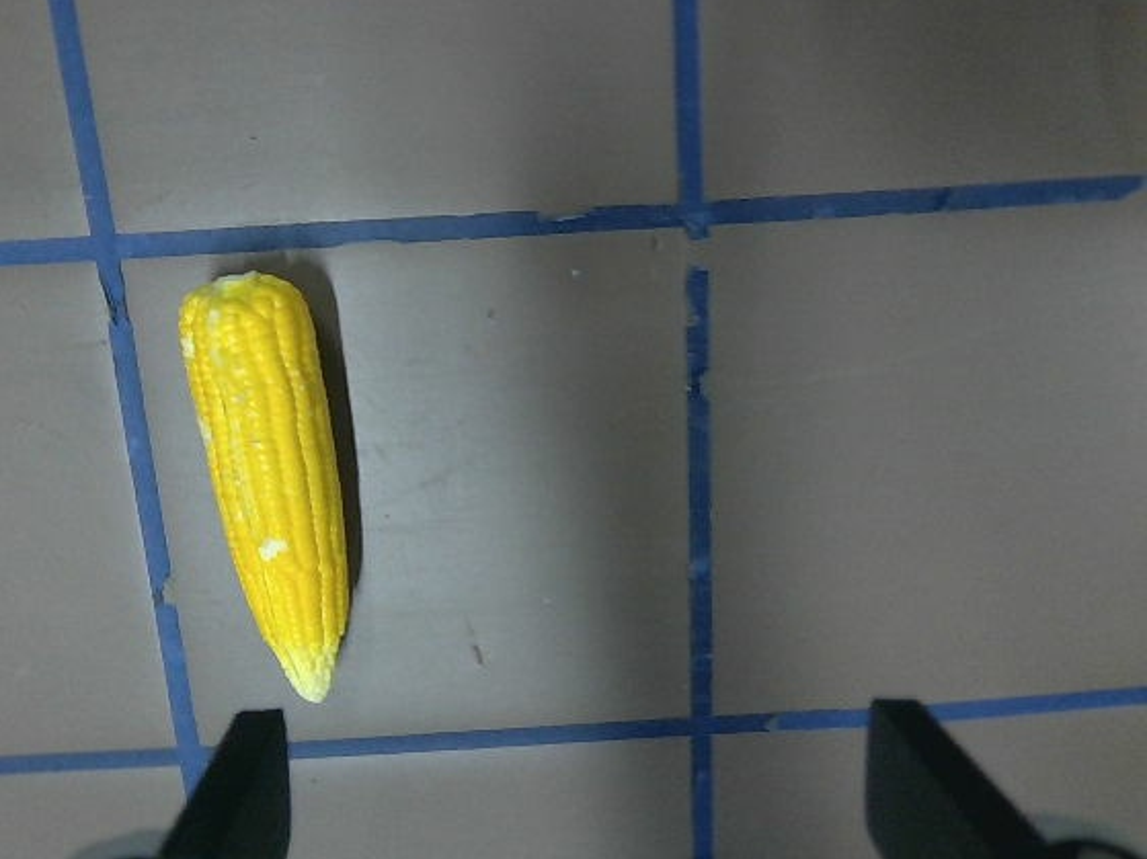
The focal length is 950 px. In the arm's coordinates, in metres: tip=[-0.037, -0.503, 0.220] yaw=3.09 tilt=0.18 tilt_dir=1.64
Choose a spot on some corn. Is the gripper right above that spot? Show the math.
Corn: pixel (247, 326)
Going straight down, the gripper lands at: (514, 377)
Offset right in the picture ≈ -0.094 m
Offset up in the picture ≈ 0.029 m
Picture right, in the arm's axes = (cos(yaw), sin(yaw)) = (cos(3.09), sin(3.09)) = (-0.999, 0.052)
Picture up, in the arm's axes = (-sin(yaw), cos(yaw)) = (-0.052, -0.999)
Move = offset right × picture right + offset up × picture up = -0.094 × (-0.999, 0.052) + 0.029 × (-0.052, -0.999) = (0.092, -0.034) m
Goal = tip + move = (-0.037, -0.503) + (0.092, -0.034) = (0.055, -0.537) m
Distance to move = √(0.092² + (-0.034)²) = 0.098 m
Lined up (within 0.02 m)? 0.098 ≥ 0.02, so no
